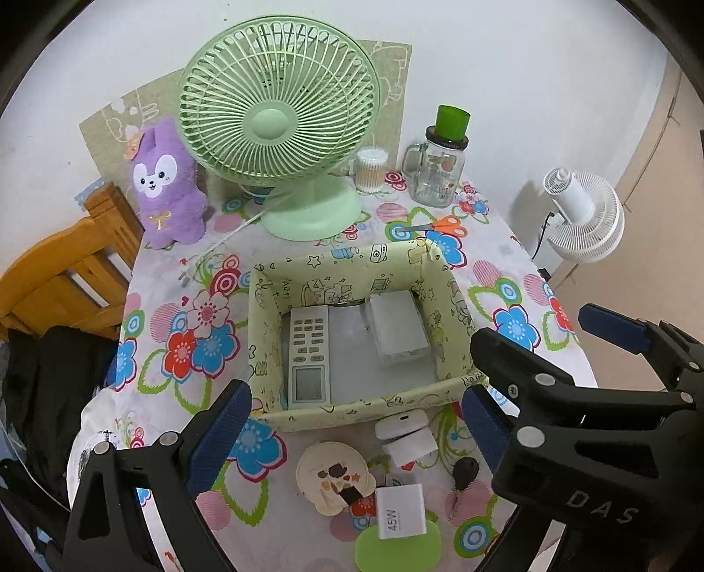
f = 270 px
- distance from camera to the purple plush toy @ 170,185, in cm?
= 31.2
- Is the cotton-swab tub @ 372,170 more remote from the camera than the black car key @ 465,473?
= yes
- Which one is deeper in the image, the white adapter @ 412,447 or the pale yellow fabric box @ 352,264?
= pale yellow fabric box
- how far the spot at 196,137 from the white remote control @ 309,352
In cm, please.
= 26.7
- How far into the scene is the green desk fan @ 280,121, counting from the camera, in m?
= 0.198
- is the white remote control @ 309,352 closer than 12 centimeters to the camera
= no
